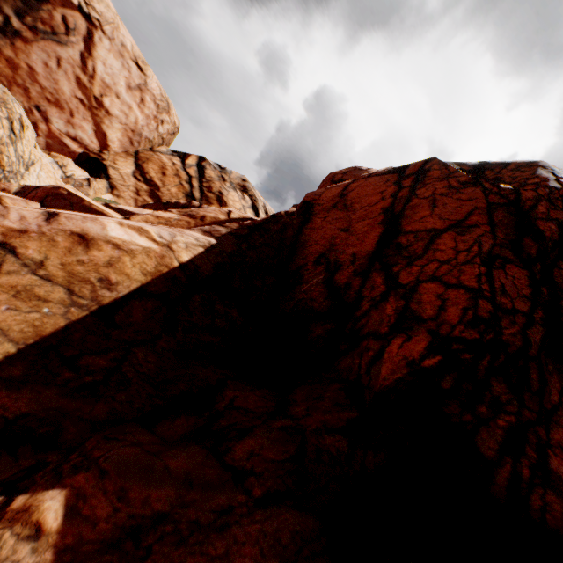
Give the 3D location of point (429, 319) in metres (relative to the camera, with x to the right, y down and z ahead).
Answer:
(3.96, 1.02, 7.53)

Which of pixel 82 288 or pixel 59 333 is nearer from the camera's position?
pixel 59 333

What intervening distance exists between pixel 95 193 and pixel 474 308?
30031mm

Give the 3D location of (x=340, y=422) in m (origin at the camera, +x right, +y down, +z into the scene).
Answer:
(1.32, 3.14, 6.26)

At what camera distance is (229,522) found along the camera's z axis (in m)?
4.02

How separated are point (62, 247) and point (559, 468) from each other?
1152 cm

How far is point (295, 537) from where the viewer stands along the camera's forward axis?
413cm

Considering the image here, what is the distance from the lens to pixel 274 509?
431 cm

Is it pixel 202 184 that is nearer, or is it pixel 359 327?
pixel 359 327

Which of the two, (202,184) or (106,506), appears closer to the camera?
(106,506)

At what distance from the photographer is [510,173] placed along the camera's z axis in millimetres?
11477

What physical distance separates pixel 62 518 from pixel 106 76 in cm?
3727

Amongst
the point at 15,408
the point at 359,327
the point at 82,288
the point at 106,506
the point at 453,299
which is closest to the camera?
the point at 106,506

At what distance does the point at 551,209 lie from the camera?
30.0ft

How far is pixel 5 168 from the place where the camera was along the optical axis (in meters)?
16.3

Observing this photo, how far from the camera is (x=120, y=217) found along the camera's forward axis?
12.9 m

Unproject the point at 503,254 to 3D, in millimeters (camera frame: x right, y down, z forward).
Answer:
(6633, -801, 8406)

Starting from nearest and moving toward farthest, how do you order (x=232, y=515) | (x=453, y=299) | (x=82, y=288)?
1. (x=232, y=515)
2. (x=82, y=288)
3. (x=453, y=299)

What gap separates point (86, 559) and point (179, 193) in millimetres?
33455

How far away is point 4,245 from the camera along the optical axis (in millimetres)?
5793

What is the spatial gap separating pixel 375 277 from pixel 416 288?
1.43 metres

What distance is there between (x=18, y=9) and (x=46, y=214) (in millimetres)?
30301

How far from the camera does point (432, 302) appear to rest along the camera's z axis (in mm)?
7844
